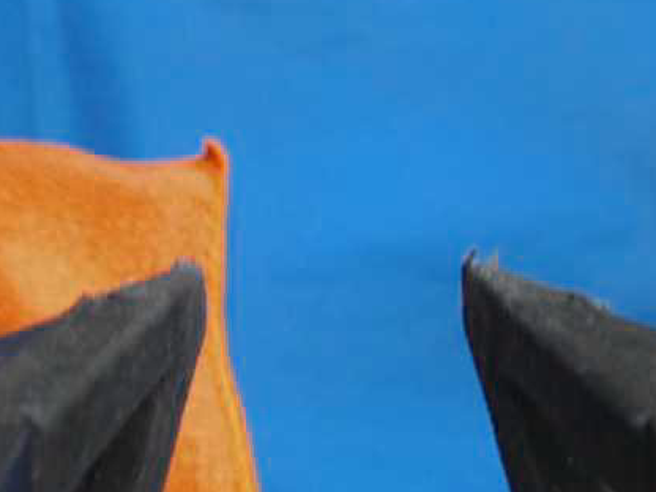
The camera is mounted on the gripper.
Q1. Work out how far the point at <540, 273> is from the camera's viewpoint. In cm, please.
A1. Estimated at 33.5 cm.

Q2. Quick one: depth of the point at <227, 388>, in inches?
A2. The point at <227, 388> sits about 11.8 in away.

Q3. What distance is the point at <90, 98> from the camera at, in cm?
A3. The camera is 34.4 cm from the point at <90, 98>.

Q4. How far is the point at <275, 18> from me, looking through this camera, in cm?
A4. That's 37.0 cm.

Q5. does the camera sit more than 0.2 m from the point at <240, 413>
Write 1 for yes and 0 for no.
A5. 1

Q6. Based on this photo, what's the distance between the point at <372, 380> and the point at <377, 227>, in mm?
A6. It comes to 54 mm.

